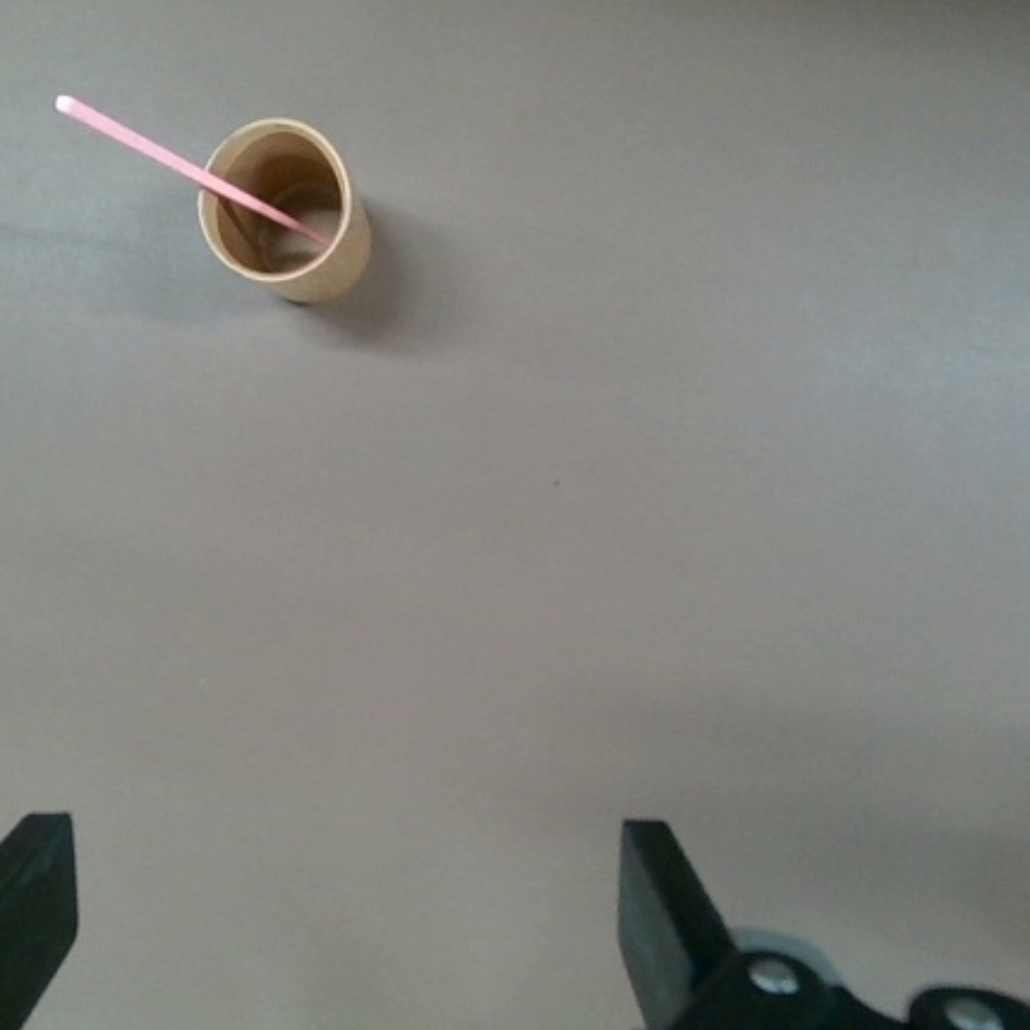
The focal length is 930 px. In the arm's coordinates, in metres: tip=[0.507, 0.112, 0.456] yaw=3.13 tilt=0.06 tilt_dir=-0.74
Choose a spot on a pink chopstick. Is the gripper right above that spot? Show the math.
Pink chopstick: at (223, 190)
Where the gripper would land: (425, 539)
Error right in the picture: about -0.097 m
Error up in the picture: about 0.198 m
Picture right, in the arm's axes = (cos(yaw), sin(yaw)) = (cos(3.13), sin(3.13)) = (-1.000, 0.012)
Picture up, in the arm's axes = (-sin(yaw), cos(yaw)) = (-0.012, -1.000)
Move = error right * picture right + error up * picture up = -0.097 * (-1.000, 0.012) + 0.198 * (-0.012, -1.000) = (0.095, -0.199) m
New position = tip + move = (0.507, 0.112) + (0.095, -0.199) = (0.602, -0.087) m
Distance to move = sqrt(0.095^2 + (-0.199)^2) = 0.221 m
Lined up (within 0.02 m)? 0.221 >= 0.02, so no
